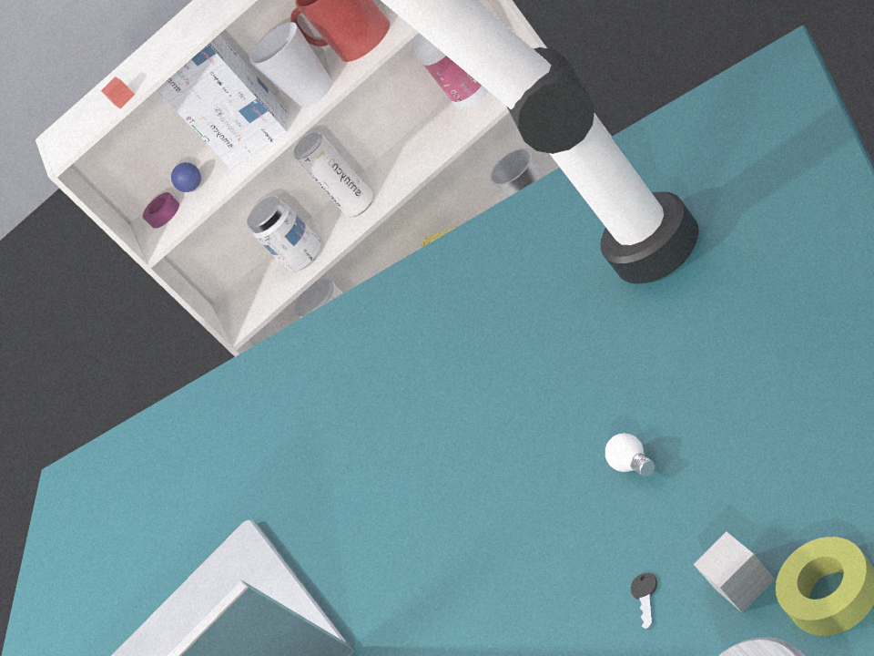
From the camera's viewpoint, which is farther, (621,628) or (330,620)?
(330,620)

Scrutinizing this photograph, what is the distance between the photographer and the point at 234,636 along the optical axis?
1064 millimetres

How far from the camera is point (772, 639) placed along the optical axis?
0.865m

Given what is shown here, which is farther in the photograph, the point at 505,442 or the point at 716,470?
the point at 505,442

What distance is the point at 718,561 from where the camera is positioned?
102.7cm

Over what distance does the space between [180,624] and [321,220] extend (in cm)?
105.8

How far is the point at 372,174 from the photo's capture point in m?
2.340

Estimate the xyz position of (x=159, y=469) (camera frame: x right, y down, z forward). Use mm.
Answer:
(-287, 146, 1591)

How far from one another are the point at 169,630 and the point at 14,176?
2970mm

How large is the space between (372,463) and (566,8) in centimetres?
195.7

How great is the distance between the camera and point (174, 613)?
54.71 inches

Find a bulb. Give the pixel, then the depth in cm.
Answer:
(628, 455), 115.8 cm

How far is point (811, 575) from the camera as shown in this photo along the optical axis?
3.297 ft

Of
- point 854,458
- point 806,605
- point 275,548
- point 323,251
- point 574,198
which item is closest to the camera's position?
point 806,605

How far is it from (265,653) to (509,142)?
1.435 metres

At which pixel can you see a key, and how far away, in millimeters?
(645,595), 1086 millimeters

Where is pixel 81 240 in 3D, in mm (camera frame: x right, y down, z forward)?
(-891, -220, 3858)

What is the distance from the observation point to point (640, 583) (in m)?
1.096

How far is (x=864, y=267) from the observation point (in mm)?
1174
